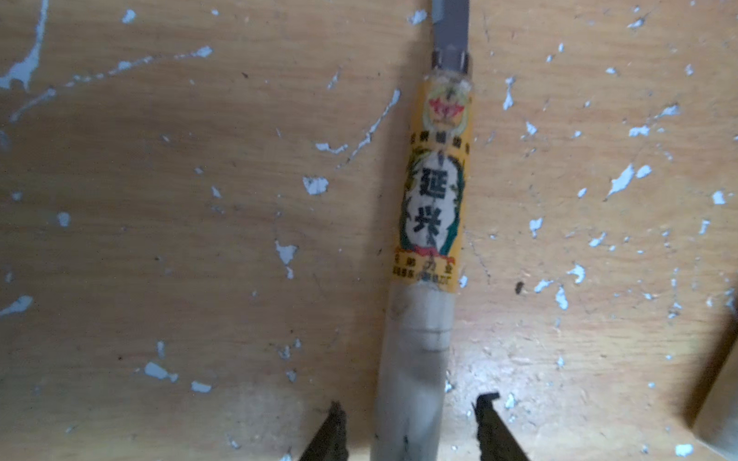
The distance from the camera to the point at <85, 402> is 12 cm.
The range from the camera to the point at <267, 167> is 12 cm.
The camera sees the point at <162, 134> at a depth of 12 cm.
